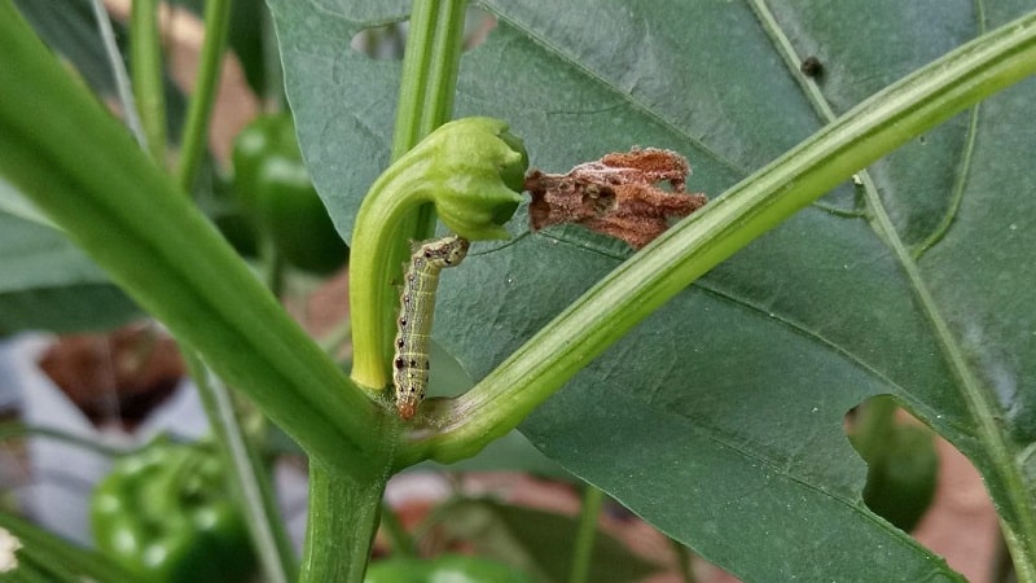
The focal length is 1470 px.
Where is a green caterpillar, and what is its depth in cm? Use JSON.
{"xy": [420, 318], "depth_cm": 13.3}
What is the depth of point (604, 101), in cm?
15.2
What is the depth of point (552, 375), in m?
0.12
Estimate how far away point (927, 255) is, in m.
0.15
